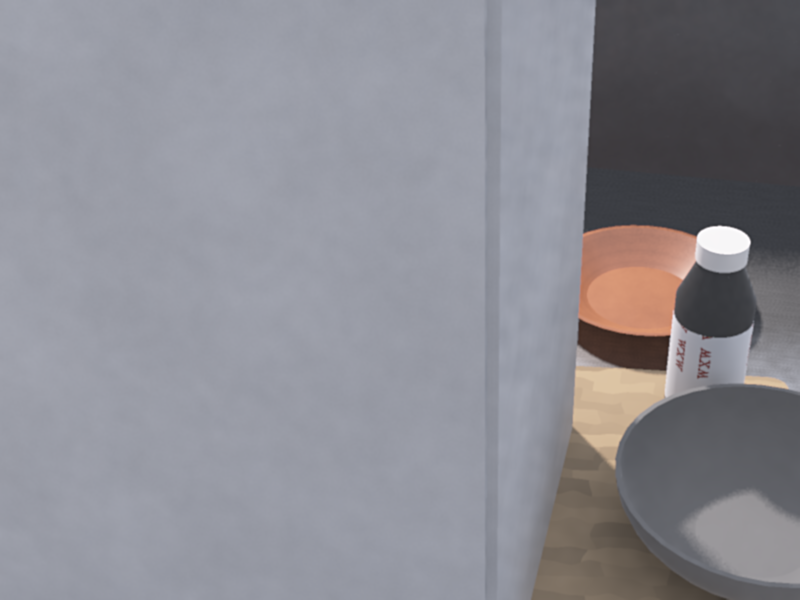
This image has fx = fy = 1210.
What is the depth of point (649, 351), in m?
0.85
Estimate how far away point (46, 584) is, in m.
0.61
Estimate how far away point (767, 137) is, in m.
1.12
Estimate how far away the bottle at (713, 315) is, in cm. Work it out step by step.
Actual size ≈ 9.8 cm
Endpoints: (706, 385), (723, 227)
Size in pixels = √((723 - 706)² + (385 - 227)²) = 159 px
Distance from the camera = focal length · actual size / size in pixels = 1210 · 9.8 / 159 = 74.6 cm
